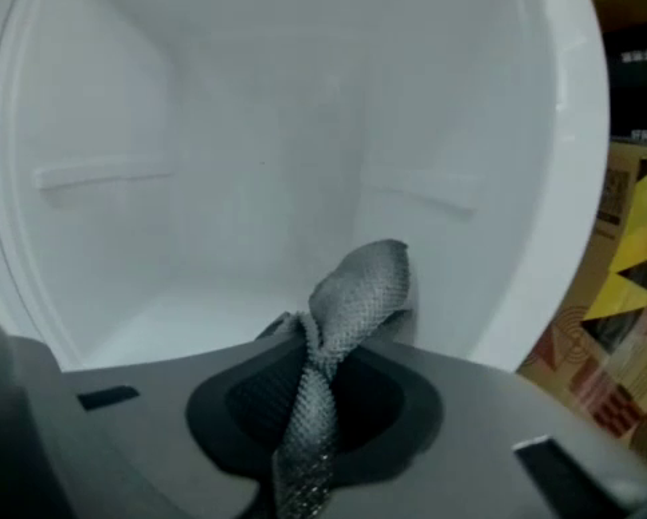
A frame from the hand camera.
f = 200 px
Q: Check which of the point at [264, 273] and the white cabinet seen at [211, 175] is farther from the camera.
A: Of the pair the point at [264, 273] and the white cabinet seen at [211, 175], the one farther out is the point at [264, 273].
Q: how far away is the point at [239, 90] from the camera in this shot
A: The depth of the point at [239, 90] is 13.2cm.
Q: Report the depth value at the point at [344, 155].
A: The distance between the lens and the point at [344, 155] is 16.5cm.
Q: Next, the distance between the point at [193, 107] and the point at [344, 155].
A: The estimated distance from the point at [344, 155] to the point at [193, 107] is 14.8cm.
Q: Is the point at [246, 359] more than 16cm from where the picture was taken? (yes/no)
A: No
